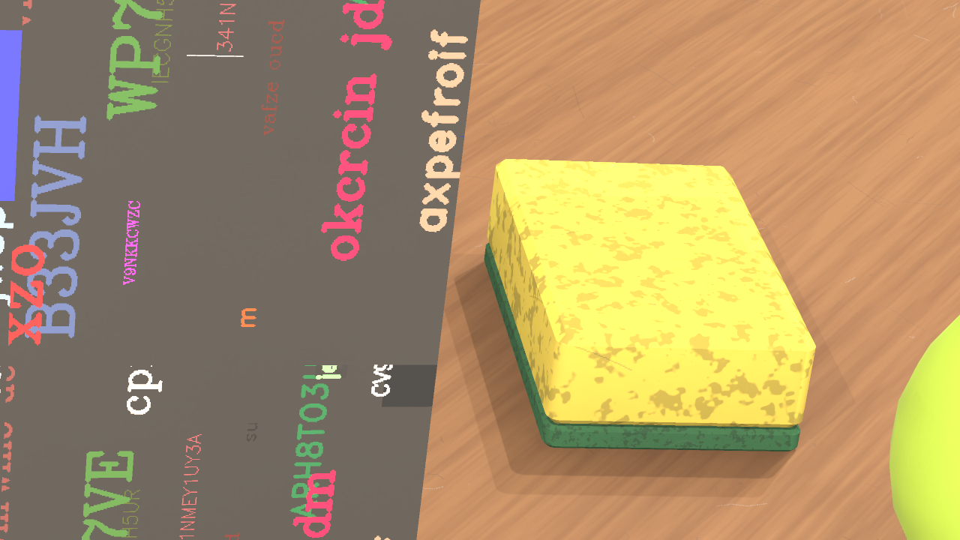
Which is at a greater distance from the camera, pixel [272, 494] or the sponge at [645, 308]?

The sponge at [645, 308].

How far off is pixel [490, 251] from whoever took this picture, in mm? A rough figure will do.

779 millimeters.

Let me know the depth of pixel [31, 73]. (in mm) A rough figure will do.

505 millimeters.

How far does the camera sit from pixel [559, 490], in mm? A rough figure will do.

690 millimeters.

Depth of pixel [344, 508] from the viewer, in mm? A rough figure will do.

558 millimeters.

